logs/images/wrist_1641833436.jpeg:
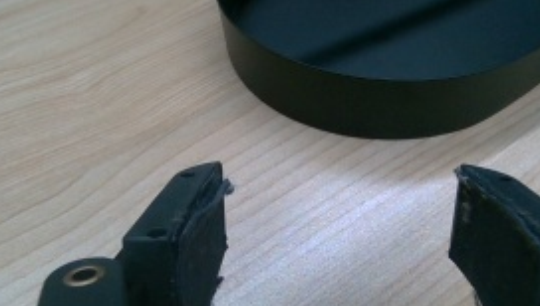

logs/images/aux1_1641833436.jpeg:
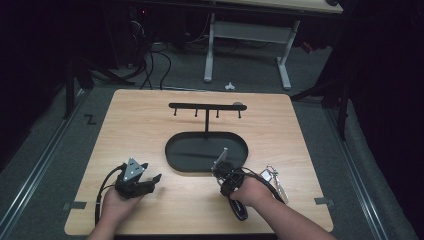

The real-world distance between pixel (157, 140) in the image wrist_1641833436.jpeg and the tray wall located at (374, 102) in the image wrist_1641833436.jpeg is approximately 87 millimetres.
